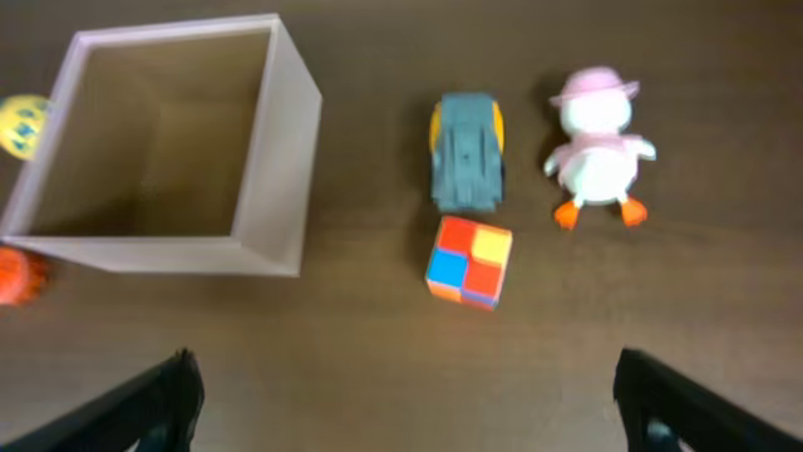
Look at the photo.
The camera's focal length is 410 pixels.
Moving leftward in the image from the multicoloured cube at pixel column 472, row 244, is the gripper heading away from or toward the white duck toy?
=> away from
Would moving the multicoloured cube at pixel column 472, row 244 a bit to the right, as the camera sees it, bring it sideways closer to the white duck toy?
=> yes
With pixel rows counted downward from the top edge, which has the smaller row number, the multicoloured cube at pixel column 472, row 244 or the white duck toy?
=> the white duck toy
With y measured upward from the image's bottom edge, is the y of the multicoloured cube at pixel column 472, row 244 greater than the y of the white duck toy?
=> no
